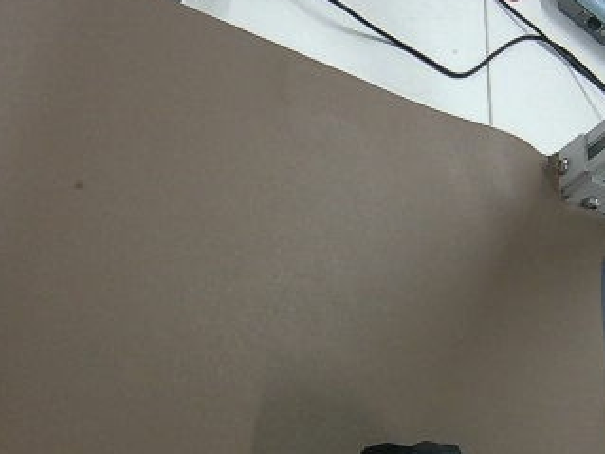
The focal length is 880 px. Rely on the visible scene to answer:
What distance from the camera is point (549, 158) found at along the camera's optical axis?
49.0cm

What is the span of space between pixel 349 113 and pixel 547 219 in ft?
0.408

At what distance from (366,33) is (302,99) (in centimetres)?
23.6

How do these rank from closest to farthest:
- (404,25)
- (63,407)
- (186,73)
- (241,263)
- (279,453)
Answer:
(63,407), (279,453), (241,263), (186,73), (404,25)

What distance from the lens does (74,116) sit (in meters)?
0.368

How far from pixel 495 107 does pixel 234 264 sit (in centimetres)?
37.0

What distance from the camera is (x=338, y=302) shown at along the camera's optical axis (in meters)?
0.383

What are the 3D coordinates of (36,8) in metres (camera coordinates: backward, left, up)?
(-0.385, 0.112, 0.092)

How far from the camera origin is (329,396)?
359mm

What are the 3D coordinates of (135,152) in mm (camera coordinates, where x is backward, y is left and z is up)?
(-373, 69, 31)

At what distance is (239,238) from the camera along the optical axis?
1.232 feet

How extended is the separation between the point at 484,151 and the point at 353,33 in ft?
0.671

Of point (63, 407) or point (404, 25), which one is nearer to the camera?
point (63, 407)

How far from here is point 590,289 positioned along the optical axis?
460 mm

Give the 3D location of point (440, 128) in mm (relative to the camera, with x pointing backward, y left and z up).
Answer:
(-466, -73, 52)

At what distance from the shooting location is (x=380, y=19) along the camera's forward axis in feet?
2.169

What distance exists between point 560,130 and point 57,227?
1.550 feet

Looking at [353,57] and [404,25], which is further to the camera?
[404,25]

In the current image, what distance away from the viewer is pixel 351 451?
1.156 feet

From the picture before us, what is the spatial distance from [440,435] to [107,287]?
0.154 m

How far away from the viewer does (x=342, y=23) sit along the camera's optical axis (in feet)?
2.097

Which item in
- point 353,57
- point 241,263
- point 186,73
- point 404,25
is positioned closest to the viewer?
point 241,263

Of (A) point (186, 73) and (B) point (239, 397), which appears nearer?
(B) point (239, 397)
